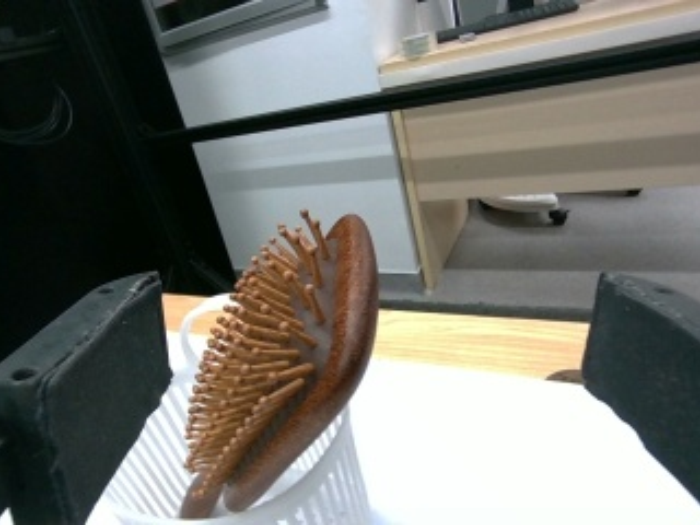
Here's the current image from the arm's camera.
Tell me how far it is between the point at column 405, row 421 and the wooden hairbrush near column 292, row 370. 0.216 m
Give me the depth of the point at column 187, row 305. 0.607 m
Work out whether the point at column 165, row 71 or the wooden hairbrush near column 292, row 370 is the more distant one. the point at column 165, row 71
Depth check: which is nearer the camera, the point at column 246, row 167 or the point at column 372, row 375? the point at column 372, row 375
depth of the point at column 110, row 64 1.295 m
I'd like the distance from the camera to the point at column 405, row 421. 0.334 m
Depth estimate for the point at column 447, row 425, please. 0.322 m
